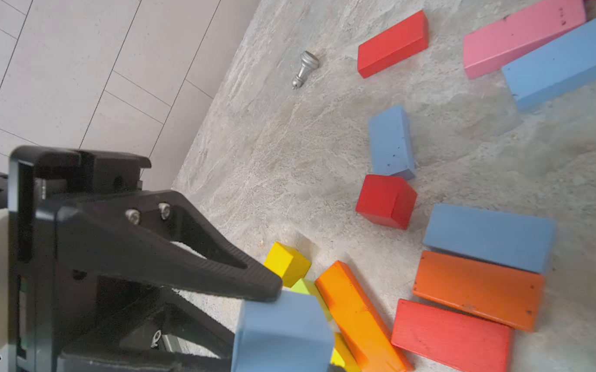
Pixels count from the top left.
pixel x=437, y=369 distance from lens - 19.8 cm
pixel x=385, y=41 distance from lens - 30.9 cm
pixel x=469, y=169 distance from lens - 23.3 cm
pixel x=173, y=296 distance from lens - 14.5 cm
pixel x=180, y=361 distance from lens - 11.5 cm
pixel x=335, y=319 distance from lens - 23.9 cm
